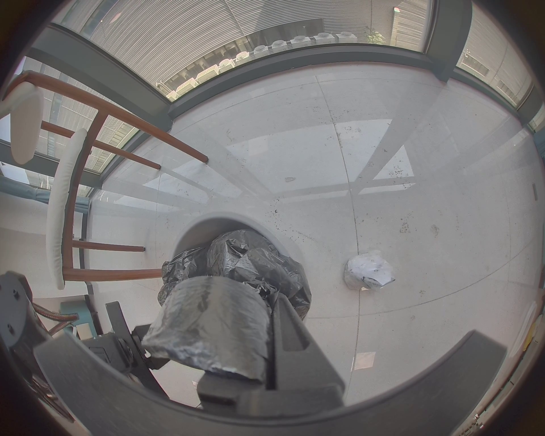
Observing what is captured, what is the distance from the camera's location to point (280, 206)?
15.95 inches

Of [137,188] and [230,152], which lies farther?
[137,188]

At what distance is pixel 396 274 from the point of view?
0.300 m

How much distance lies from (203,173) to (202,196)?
8.7cm

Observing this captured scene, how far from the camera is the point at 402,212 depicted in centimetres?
30.8

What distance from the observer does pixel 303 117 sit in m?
0.402

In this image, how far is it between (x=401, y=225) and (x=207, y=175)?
0.631 meters

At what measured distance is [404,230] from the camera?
303 millimetres

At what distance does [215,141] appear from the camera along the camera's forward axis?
19.66 inches

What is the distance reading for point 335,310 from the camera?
0.339 meters

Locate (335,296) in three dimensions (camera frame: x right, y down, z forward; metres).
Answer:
(0.171, 0.202, 0.344)

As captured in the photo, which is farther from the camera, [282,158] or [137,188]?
[137,188]

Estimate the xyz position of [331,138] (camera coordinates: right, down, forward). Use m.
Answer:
(0.174, -0.236, 0.374)

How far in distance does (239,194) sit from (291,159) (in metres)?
0.188

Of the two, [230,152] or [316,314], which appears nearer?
[316,314]

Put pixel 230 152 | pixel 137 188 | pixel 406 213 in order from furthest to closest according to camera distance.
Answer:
pixel 137 188 > pixel 230 152 > pixel 406 213

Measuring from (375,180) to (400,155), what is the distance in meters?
0.124

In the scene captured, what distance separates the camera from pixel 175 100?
0.564 metres

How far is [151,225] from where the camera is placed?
58.3cm

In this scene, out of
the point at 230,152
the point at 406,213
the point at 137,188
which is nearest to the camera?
the point at 406,213

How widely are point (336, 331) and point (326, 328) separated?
31 mm

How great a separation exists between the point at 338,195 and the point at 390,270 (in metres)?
0.218

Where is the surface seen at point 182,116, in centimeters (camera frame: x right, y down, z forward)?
(-46.5, -54.3, 60.0)
